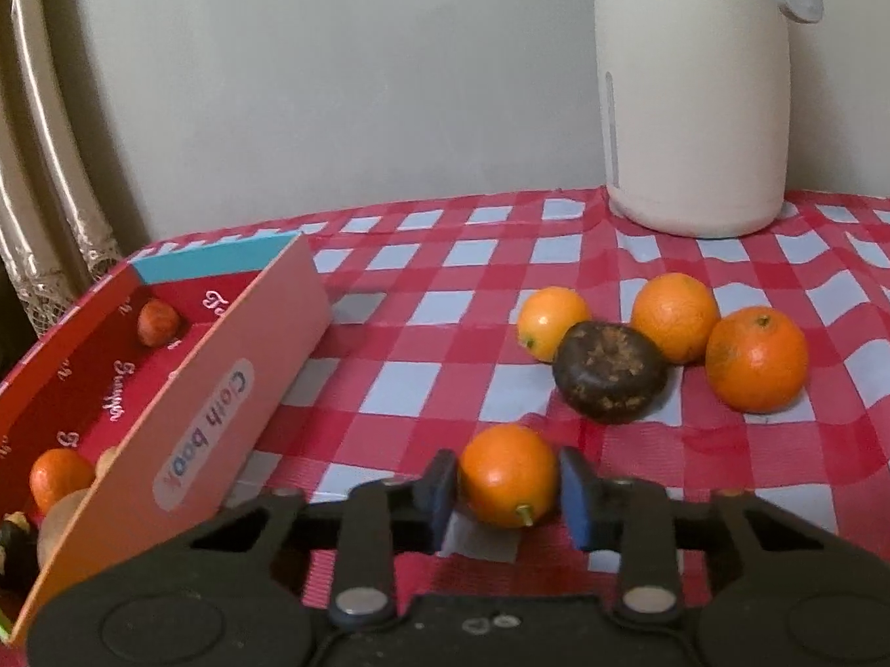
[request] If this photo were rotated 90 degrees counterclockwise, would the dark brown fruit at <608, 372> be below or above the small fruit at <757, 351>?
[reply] below
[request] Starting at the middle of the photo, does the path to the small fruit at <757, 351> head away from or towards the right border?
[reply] towards
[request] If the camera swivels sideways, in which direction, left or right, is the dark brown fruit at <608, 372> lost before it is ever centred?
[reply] left
